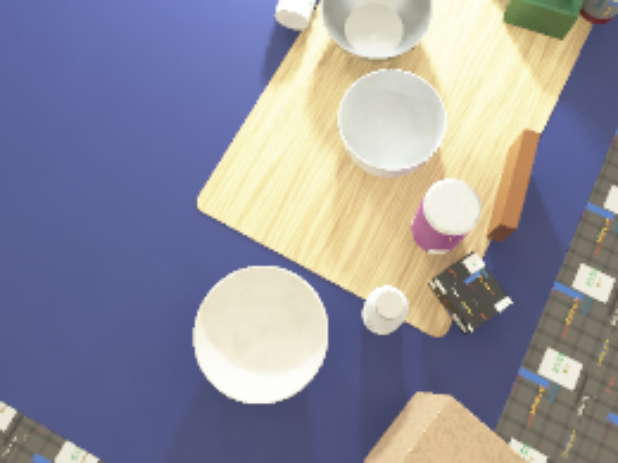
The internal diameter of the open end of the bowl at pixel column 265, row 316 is 15.4 cm.
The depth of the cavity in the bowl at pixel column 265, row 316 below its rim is 4.2 cm.
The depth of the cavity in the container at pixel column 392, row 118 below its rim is 5.2 cm.
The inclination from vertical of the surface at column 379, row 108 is 89°.
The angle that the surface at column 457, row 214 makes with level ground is 1°.
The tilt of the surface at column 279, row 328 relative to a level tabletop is 0°.
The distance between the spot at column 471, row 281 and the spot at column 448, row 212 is 10.4 cm.
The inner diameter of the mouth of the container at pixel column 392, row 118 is 13.6 cm.
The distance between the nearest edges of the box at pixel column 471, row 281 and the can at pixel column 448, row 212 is 1.7 cm.
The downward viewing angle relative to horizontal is 77°.
